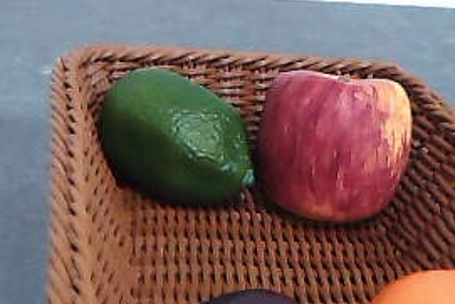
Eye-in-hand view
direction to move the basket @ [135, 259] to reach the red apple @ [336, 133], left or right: right
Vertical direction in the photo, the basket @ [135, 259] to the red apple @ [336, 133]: up.
